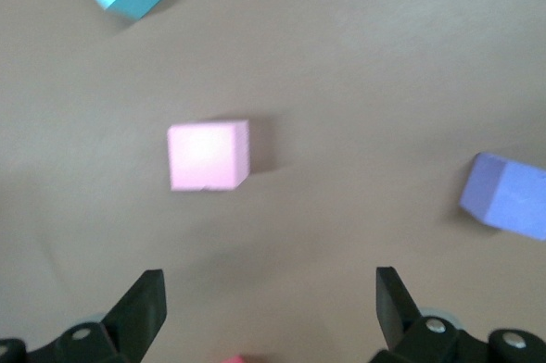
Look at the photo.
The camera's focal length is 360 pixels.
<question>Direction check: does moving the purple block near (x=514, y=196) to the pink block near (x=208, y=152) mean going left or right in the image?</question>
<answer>left</answer>
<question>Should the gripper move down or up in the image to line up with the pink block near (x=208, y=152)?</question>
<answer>up</answer>
